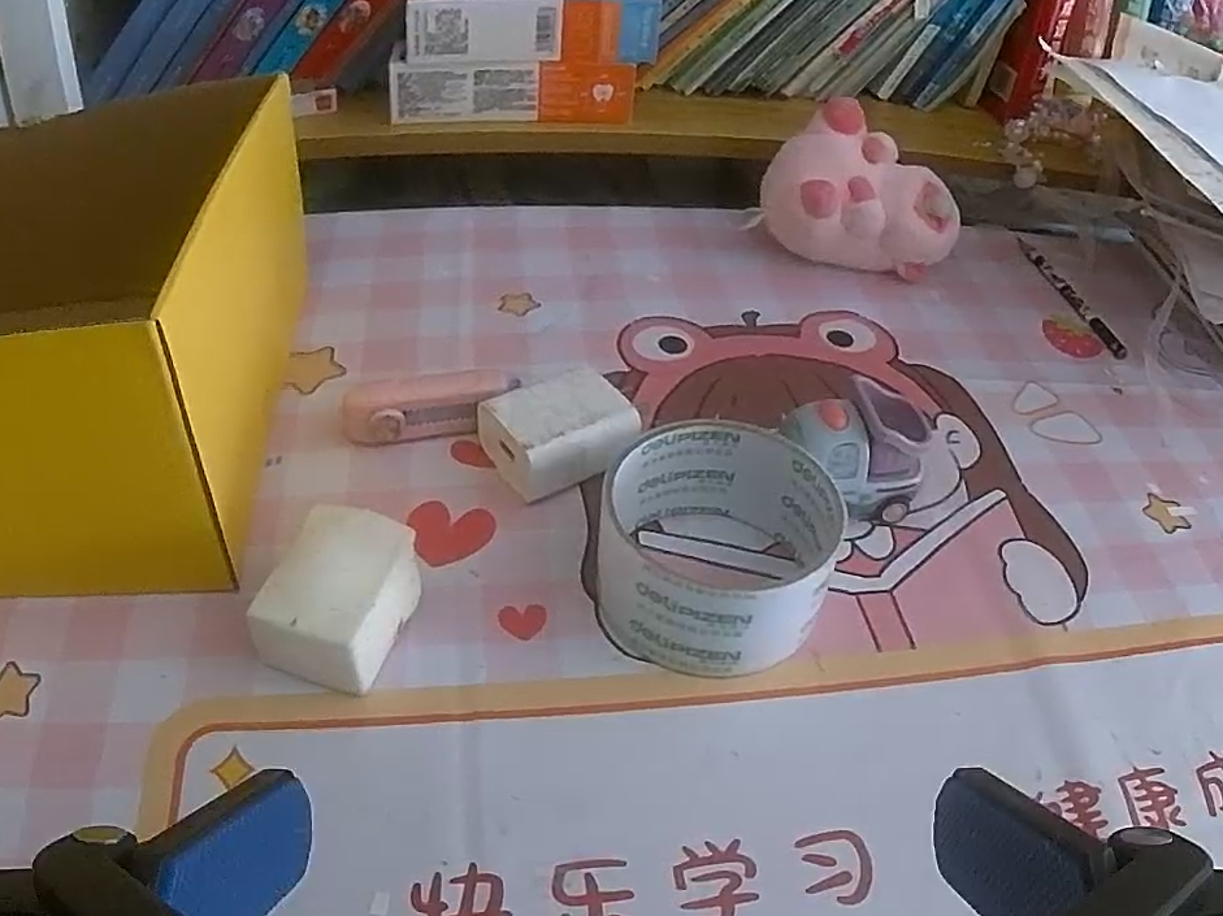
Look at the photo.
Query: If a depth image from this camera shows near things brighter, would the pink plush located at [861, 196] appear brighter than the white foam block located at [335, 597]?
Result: no
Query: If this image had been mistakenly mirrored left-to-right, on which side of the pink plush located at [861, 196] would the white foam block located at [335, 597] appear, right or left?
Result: right
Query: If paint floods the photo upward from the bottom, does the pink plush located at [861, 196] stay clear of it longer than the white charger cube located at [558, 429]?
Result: yes
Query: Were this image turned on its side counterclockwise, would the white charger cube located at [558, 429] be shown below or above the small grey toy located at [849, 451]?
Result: below
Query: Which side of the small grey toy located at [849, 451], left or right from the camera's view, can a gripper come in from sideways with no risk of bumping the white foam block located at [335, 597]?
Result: right
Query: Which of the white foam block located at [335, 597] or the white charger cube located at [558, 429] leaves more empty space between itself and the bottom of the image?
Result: the white charger cube
